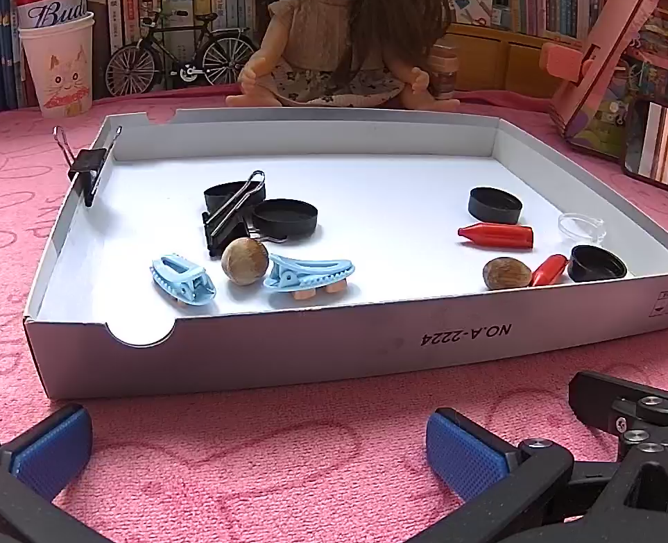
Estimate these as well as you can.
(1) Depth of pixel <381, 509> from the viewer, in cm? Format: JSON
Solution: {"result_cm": 14}
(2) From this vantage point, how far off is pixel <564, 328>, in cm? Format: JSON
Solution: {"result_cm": 19}
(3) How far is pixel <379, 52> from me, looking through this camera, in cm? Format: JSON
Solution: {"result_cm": 46}
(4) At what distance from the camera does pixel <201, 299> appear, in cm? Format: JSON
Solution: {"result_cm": 20}
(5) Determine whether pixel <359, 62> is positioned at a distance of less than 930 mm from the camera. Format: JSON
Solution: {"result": true}
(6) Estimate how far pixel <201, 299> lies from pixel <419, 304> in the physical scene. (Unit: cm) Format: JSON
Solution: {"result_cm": 9}
